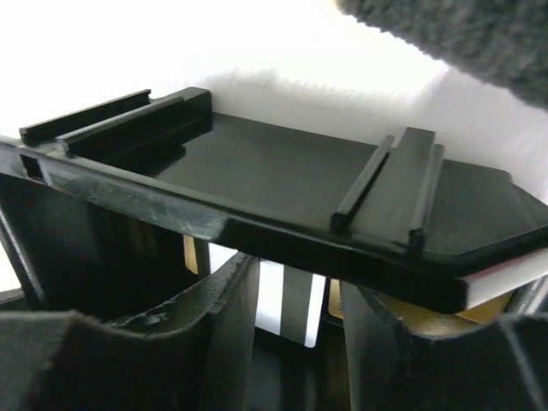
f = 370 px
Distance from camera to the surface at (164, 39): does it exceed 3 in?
Yes

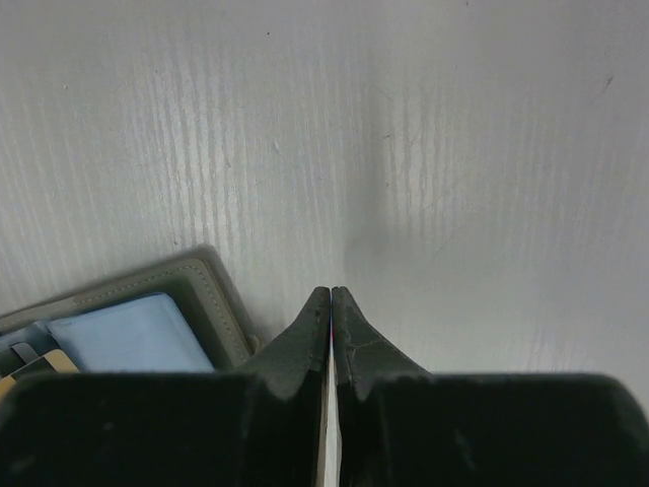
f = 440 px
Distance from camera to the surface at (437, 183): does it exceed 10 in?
No

